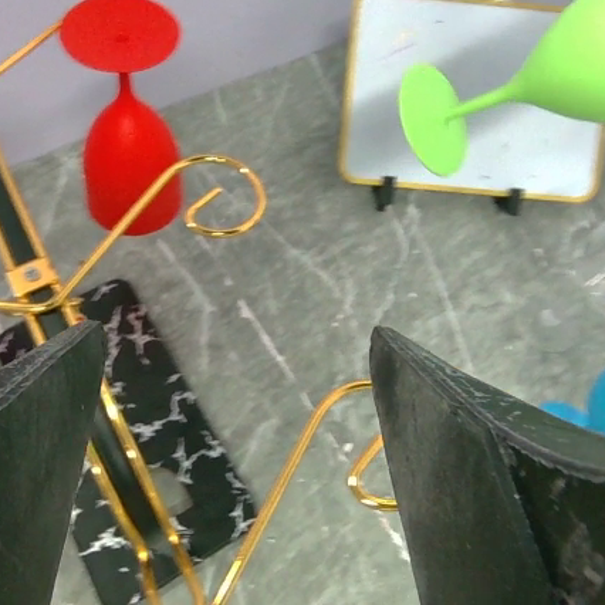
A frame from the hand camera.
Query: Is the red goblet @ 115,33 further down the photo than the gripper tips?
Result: no
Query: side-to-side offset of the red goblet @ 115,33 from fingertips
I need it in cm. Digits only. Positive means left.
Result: +8.3
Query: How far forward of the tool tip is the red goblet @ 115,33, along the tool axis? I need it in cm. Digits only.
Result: 25.1
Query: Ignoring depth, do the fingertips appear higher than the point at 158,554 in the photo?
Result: yes
